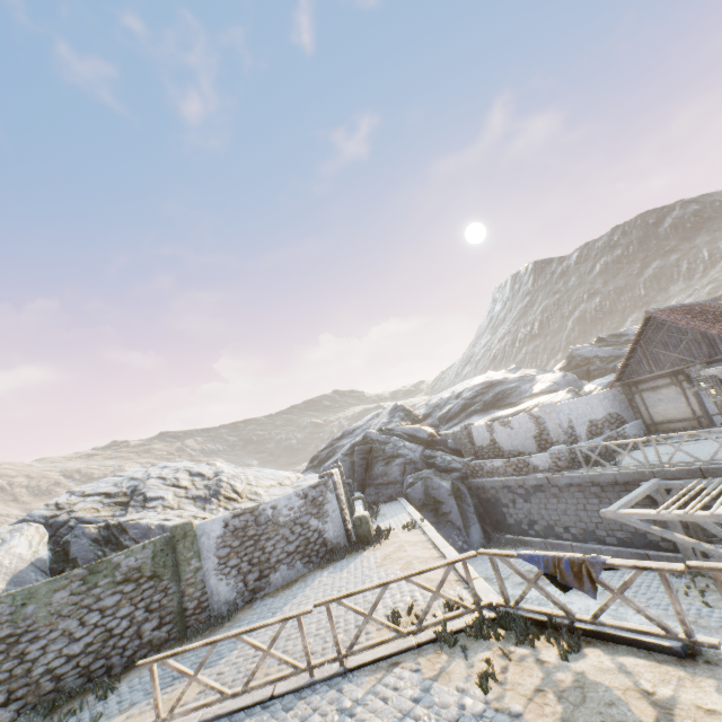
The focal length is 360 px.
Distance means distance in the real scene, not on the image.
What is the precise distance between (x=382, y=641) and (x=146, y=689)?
20.0 ft

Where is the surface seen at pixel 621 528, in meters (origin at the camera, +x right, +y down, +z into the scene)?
(10.48, 6.75, 14.55)

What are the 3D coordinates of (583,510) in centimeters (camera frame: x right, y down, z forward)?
(981, 658, 1590)

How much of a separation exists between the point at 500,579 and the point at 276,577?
29.1ft

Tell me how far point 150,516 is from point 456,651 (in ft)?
43.4

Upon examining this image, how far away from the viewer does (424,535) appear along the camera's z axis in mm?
13812

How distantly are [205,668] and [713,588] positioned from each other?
1483 cm

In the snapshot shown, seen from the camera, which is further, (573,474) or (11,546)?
(573,474)

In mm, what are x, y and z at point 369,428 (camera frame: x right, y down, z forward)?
(757, 6002, 32281)

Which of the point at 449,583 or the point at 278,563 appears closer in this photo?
the point at 449,583

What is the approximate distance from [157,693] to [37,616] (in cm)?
530

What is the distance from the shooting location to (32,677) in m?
9.02

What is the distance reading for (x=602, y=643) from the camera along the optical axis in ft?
18.5

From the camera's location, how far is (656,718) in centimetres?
423

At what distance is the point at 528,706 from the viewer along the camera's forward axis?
16.1 feet

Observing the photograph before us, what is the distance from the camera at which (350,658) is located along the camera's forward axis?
23.6 ft

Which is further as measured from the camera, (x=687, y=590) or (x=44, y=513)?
(x=44, y=513)

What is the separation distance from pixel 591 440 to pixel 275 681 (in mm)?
16957

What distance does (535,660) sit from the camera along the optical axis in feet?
18.7

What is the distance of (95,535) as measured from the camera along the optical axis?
13242mm

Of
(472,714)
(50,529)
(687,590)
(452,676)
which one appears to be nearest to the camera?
(472,714)

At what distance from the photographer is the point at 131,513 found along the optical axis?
16.8 meters

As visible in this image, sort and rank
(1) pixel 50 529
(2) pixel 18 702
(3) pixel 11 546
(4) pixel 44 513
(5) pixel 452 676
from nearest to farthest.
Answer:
(5) pixel 452 676 < (2) pixel 18 702 < (3) pixel 11 546 < (1) pixel 50 529 < (4) pixel 44 513
